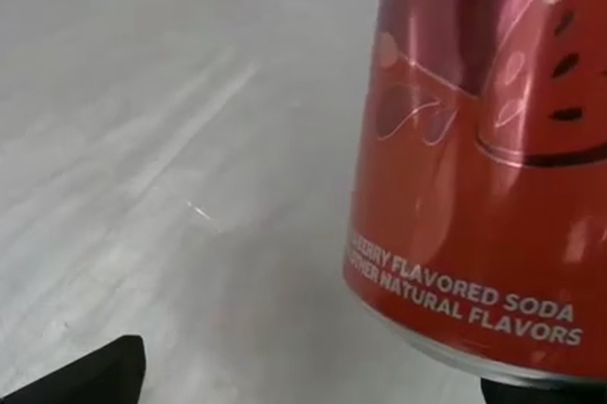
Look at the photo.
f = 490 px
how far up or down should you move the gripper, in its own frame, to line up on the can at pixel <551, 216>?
up: 4.0 centimeters
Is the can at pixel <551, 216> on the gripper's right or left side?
right
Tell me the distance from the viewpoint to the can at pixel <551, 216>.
around 6.7 centimeters
